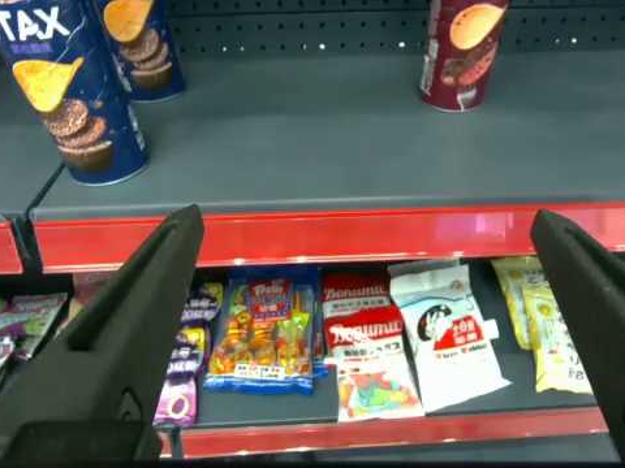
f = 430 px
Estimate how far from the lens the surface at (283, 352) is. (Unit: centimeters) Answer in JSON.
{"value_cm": 66.8}

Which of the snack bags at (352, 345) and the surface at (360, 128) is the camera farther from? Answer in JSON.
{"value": "snack bags at (352, 345)"}

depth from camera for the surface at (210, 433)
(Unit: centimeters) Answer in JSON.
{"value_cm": 62.4}

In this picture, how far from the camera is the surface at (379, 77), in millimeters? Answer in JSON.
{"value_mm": 496}

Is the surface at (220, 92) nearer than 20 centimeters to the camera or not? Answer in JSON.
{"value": false}

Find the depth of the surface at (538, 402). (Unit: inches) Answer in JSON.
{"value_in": 24.5}

